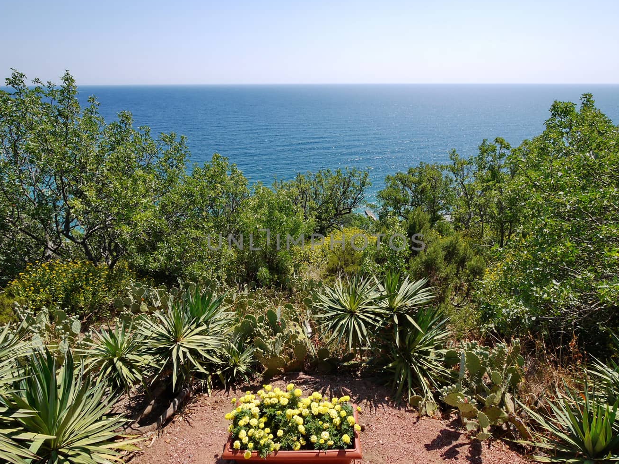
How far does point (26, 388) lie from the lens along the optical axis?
3707mm

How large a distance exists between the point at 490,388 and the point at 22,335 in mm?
6542

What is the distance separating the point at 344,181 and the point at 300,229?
16364mm

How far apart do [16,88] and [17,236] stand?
427 cm

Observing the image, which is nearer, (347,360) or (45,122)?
(347,360)

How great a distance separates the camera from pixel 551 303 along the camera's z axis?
5874mm

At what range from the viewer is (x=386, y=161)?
6435cm

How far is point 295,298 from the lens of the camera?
820 centimetres

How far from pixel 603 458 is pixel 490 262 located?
7549 millimetres

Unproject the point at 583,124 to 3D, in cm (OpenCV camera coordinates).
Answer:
(671, -262, 930)

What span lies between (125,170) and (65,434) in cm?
980

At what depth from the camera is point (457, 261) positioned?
30.3ft

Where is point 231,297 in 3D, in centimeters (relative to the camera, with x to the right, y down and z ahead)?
(-149, 126, 723)

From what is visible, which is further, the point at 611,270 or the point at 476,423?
the point at 611,270

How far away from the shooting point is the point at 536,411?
173 inches

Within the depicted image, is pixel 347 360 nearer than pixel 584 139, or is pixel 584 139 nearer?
pixel 347 360

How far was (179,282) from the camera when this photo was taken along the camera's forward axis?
369 inches

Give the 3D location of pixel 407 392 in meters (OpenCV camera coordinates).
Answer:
(1.29, 2.11, 4.92)

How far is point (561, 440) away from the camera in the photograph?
152 inches

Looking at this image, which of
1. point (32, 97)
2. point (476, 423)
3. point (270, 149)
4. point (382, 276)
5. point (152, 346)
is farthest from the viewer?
point (270, 149)

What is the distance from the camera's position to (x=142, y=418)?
4.89 meters

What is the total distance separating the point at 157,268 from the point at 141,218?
1.30 meters

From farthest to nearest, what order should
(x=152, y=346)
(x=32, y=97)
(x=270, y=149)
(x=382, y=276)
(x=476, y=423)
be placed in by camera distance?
(x=270, y=149) > (x=32, y=97) > (x=382, y=276) > (x=152, y=346) > (x=476, y=423)
